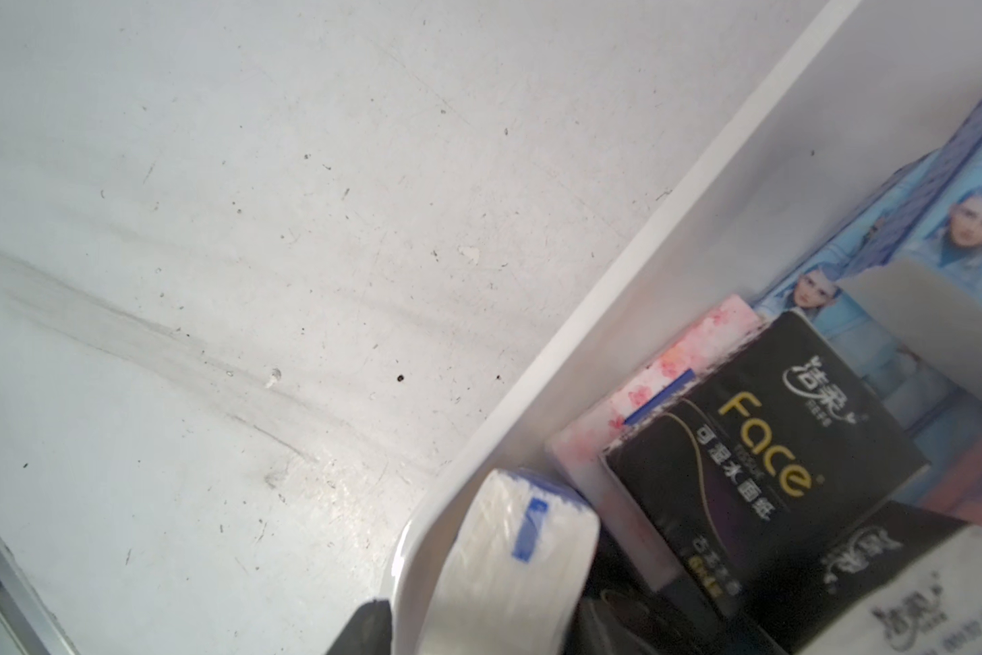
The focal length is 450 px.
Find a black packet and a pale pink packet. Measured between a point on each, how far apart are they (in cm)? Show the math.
Black packet: at (771, 454), depth ≈ 11.3 cm
Pale pink packet: at (730, 322), depth ≈ 13.6 cm
Difference in the image plane ≈ 3.3 cm
Depth difference = 13.6 - 11.3 = 2.3 cm
Distance = √(difference in the image plane² + depth difference²) = √(3.3² + 2.3²) = 4.0 cm
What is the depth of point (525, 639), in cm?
9.3
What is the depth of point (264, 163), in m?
0.20
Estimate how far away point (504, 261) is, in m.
0.18
